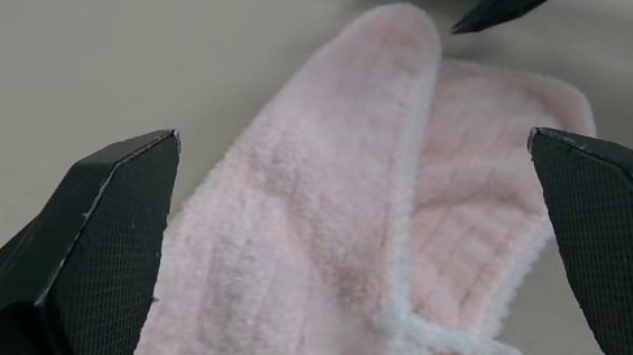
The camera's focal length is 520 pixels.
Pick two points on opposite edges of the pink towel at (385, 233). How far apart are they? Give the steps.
Physical span ≈ 13.2 cm
Edge pixels: (195, 194), (531, 263)
Span in the image = √((531 − 195)² + (263 − 194)²) = 343 px
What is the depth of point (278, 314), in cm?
16.4
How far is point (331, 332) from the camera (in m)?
0.159
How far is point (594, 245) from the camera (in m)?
0.079
